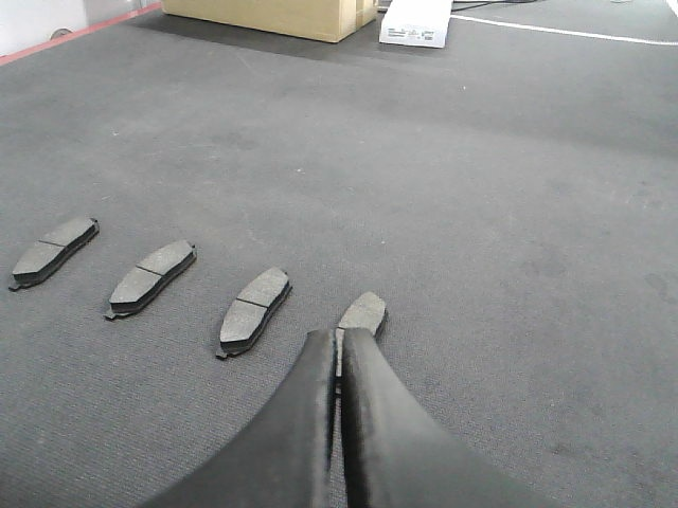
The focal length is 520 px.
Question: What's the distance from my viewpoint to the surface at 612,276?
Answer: 0.537 meters.

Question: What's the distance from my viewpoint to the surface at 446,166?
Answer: 0.713 meters.

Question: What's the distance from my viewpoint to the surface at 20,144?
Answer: 0.718 meters.

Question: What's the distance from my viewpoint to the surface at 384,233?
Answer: 0.582 meters.

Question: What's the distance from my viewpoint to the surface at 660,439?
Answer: 0.388 meters.

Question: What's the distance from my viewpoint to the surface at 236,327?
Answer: 0.446 meters.

